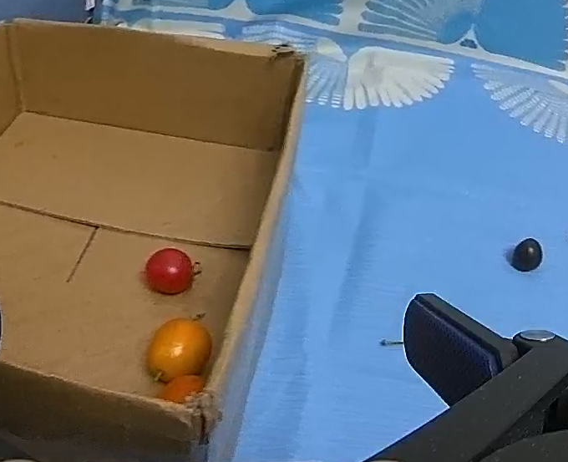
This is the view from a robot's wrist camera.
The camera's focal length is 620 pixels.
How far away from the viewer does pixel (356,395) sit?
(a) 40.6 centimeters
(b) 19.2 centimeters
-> (a) 40.6 centimeters
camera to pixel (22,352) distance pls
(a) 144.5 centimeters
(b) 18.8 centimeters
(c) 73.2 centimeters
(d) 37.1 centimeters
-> (d) 37.1 centimeters
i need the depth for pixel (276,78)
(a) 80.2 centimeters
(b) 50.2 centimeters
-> (b) 50.2 centimeters
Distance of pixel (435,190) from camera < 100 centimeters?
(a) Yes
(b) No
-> (a) Yes
